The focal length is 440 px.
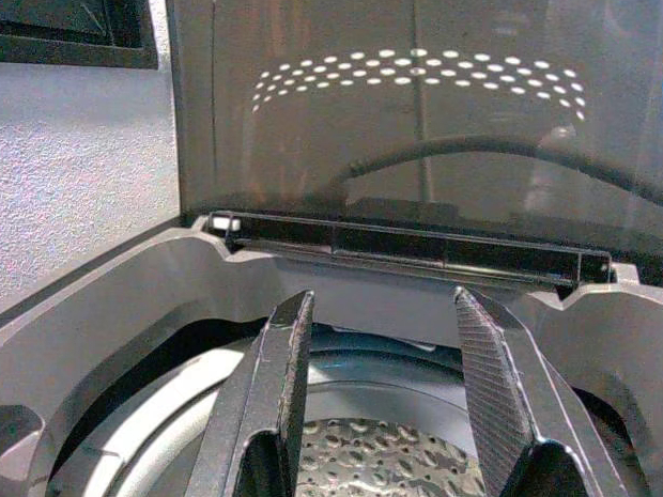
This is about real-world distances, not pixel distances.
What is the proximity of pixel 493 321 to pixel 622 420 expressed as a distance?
0.285m

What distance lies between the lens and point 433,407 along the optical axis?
0.444m

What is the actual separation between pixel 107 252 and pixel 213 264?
9.0 cm

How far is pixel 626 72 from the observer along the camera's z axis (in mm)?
283

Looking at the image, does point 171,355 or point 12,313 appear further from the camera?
point 171,355

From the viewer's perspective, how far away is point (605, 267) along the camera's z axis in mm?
309

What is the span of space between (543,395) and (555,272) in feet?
0.938

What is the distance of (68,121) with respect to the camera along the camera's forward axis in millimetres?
489

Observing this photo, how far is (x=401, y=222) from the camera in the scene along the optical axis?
0.375 meters

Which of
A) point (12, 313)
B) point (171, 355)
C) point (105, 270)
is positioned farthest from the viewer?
point (171, 355)

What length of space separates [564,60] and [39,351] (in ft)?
1.340

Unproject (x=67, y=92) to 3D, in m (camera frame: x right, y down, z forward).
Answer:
(-0.296, -0.176, 0.482)

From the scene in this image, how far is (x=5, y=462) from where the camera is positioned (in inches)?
9.09

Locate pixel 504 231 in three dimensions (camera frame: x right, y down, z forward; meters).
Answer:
(0.139, -0.014, 0.347)

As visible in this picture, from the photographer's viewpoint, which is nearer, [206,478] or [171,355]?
[206,478]

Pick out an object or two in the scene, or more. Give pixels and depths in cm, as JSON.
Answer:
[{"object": "perforated steel drum", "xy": [383, 465], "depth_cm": 48.6}]

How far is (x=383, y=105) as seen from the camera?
0.352 m

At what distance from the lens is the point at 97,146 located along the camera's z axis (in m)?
0.528
